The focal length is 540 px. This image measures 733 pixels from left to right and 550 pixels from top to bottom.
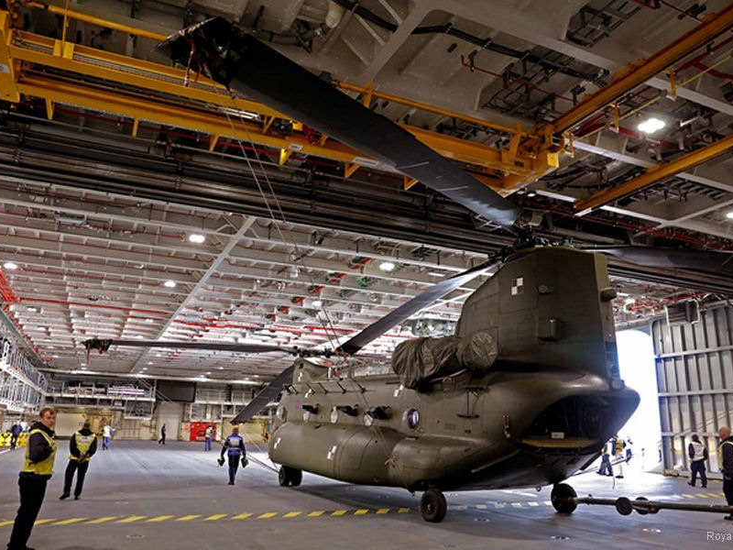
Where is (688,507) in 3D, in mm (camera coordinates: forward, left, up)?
(6158, -3664, -2642)

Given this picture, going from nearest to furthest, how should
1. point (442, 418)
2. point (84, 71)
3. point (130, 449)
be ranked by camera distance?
1. point (84, 71)
2. point (442, 418)
3. point (130, 449)

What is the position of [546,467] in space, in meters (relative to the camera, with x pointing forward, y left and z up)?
(7.01, -2.33, -2.48)

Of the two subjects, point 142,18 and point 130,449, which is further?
point 130,449

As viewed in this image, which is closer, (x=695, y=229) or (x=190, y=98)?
(x=190, y=98)

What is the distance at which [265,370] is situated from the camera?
35.7 metres

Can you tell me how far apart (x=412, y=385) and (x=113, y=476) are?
9562 millimetres

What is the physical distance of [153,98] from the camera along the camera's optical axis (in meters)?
6.95

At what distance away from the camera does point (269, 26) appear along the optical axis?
632 cm

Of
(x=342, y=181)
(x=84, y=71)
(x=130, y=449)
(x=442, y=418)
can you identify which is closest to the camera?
(x=84, y=71)

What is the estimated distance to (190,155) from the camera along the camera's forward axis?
8568mm

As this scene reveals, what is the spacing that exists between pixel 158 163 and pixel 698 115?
7929 millimetres

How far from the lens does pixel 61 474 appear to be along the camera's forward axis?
13893mm

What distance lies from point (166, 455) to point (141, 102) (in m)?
20.4

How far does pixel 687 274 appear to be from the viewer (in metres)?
12.1

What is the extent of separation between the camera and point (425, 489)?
24.6ft

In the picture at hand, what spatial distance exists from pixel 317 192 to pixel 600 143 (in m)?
4.44

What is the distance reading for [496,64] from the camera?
6.83m

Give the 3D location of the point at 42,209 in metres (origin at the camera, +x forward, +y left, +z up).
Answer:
(11.04, 6.52, 1.32)

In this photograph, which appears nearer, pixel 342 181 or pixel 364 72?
pixel 364 72

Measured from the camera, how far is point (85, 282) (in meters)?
16.2

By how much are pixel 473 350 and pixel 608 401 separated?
1.81 m

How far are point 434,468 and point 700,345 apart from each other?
14.0m
